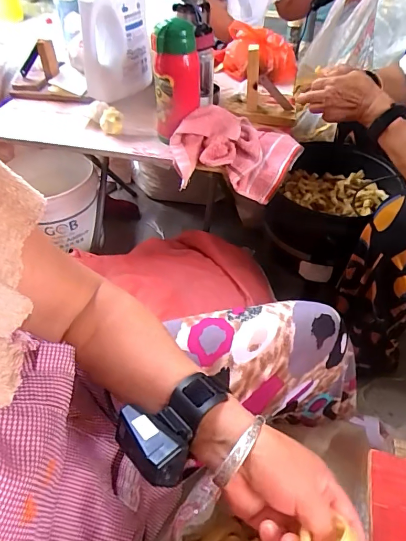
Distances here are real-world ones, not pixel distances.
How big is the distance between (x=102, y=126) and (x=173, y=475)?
65.3 cm

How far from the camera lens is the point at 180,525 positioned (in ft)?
1.317

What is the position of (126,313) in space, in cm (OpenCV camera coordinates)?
(-7.4, 4.1, 39.3)

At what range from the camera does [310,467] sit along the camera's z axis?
0.320 metres

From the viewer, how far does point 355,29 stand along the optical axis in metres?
1.154

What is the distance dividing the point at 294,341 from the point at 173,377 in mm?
188

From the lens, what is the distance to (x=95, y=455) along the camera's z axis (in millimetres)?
374

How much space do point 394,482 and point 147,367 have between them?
0.824 feet

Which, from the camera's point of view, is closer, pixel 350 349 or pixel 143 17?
pixel 350 349

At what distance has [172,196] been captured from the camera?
137.0cm

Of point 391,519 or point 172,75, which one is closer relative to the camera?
point 391,519

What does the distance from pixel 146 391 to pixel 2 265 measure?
0.170 m

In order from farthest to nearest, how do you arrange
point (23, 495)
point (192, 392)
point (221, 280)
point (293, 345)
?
point (221, 280) > point (293, 345) > point (192, 392) > point (23, 495)

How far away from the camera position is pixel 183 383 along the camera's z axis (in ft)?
1.152

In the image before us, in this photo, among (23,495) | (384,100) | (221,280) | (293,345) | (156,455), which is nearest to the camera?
(23,495)

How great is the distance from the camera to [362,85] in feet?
2.182

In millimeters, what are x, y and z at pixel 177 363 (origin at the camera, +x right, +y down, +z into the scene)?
(-23, 82, 367)

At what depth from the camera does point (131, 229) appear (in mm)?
1358

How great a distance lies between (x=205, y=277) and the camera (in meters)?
0.858

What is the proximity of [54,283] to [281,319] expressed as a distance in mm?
272

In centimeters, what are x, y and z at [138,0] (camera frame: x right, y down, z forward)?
(-12.7, -53.6, 76.6)

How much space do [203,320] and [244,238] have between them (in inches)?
32.57

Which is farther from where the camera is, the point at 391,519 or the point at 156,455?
the point at 391,519
